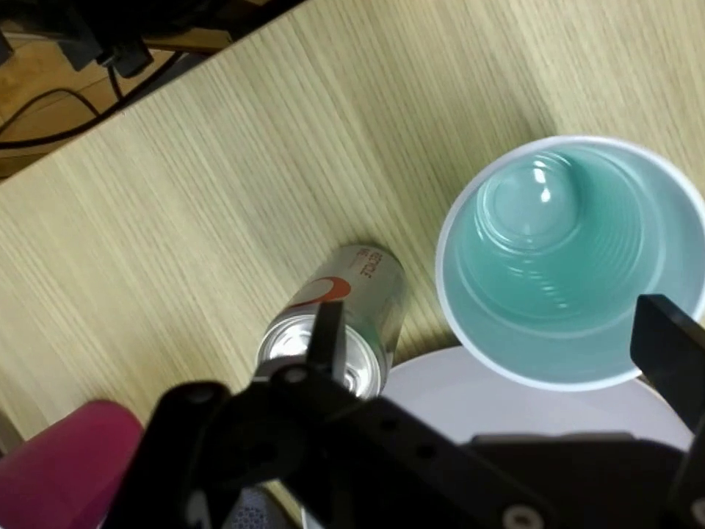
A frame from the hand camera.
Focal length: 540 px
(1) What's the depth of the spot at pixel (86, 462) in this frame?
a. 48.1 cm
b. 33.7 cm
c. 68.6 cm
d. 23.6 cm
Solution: b
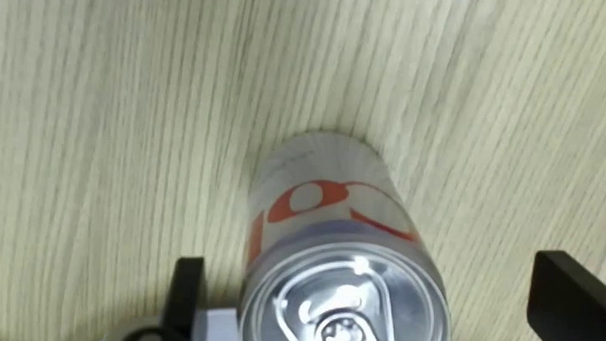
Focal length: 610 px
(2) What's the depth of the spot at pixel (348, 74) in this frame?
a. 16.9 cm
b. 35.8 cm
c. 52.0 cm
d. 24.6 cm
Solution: d
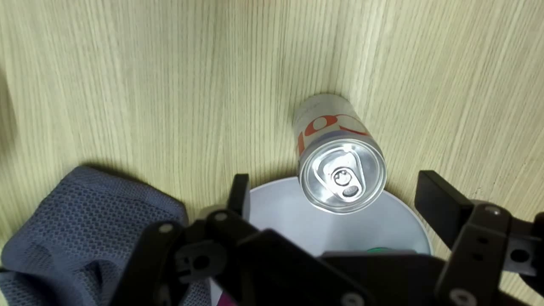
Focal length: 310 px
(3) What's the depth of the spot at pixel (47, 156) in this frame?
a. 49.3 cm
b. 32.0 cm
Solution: b
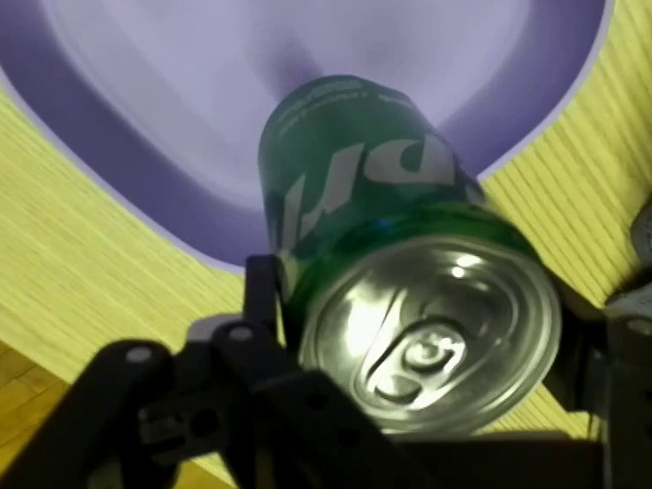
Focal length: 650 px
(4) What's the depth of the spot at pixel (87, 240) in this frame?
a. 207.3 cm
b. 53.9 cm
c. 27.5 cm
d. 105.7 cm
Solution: c
